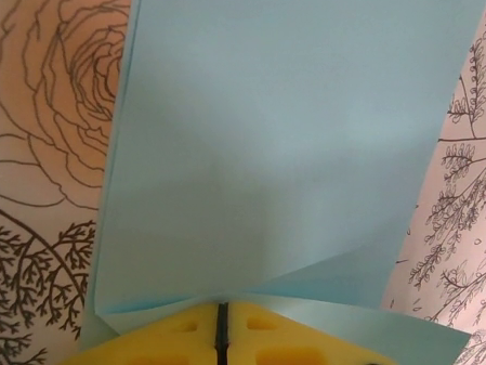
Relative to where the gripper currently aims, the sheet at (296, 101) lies 1 inch to the right and 2 inches up.
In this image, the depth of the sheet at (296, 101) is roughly 3 inches.
